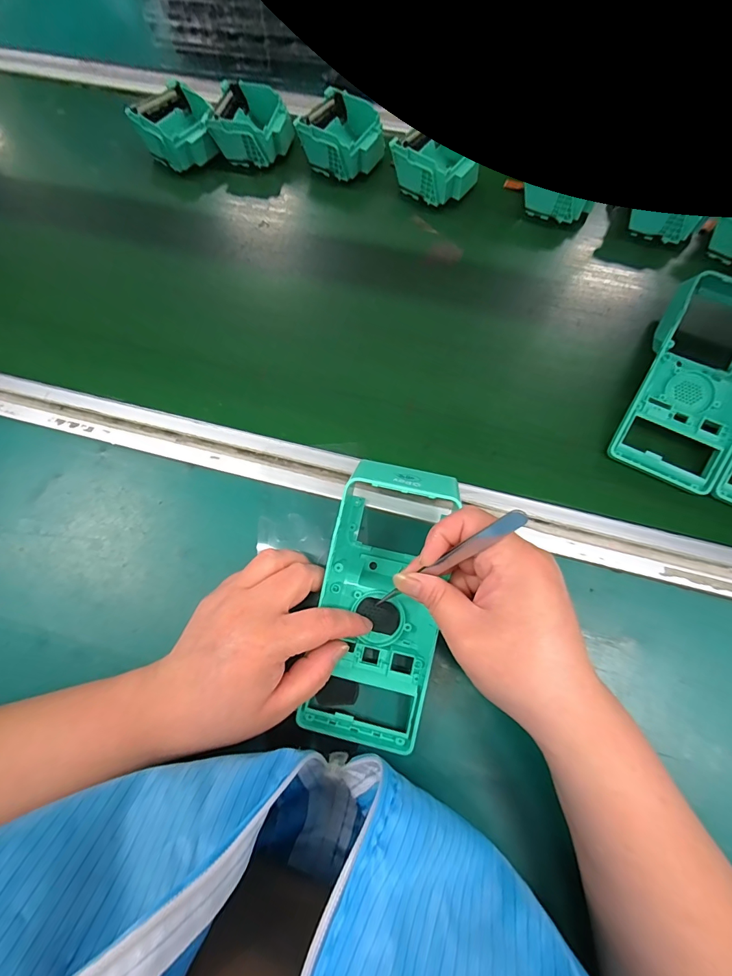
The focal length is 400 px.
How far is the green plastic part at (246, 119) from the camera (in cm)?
44.2
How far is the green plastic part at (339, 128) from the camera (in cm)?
43.1
